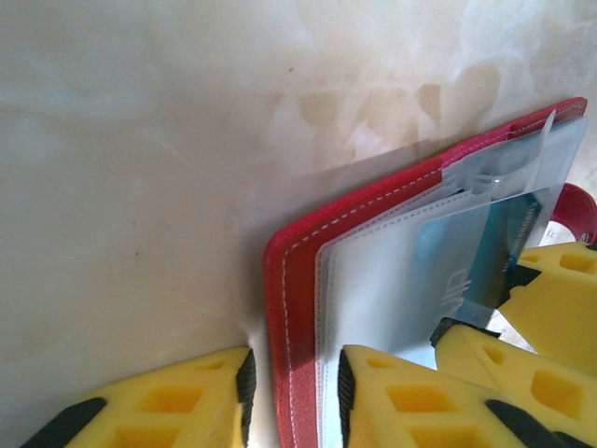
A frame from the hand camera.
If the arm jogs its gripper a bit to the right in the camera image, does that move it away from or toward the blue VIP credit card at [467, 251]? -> toward
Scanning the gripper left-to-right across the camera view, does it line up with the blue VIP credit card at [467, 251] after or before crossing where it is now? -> after
